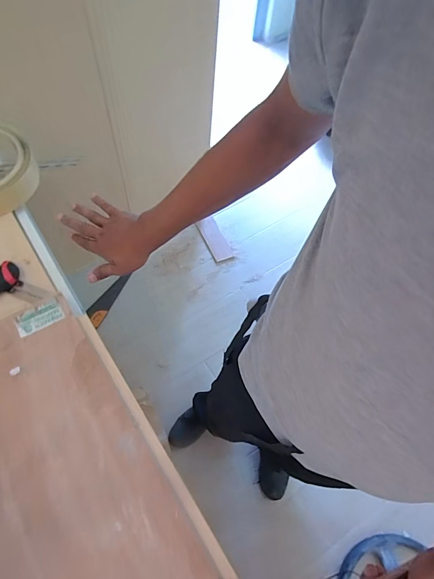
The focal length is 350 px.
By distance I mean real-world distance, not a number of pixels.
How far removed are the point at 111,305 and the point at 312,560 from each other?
122.2 centimetres

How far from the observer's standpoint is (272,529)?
3.713 feet

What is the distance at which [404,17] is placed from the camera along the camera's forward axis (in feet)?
0.571

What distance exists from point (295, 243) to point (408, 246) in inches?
59.47

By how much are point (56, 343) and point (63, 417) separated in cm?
12.2

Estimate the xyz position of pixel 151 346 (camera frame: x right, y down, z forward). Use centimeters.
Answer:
(-27.7, 24.8, 140.2)

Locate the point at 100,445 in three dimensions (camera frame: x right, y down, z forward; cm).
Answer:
(-17.1, 22.9, 46.8)

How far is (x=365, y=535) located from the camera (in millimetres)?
1122

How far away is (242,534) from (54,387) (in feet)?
3.249

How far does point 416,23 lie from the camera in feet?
0.560

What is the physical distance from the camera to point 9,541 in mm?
399

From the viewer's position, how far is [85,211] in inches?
23.70

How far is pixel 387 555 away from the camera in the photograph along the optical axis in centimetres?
106.3

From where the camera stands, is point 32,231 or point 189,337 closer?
point 32,231

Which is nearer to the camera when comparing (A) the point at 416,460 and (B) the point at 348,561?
(A) the point at 416,460

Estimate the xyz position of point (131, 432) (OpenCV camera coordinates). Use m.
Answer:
(-0.129, 0.217, 0.486)

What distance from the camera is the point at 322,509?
1168 mm

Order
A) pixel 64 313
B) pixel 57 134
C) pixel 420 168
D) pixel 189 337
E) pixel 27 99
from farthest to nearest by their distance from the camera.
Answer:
1. pixel 189 337
2. pixel 57 134
3. pixel 27 99
4. pixel 64 313
5. pixel 420 168

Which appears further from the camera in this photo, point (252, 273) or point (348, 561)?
point (252, 273)

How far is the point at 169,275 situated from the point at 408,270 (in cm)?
140.0

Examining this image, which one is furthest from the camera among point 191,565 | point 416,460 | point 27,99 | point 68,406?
point 27,99

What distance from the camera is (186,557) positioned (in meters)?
0.410

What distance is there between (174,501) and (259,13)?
8.476 ft
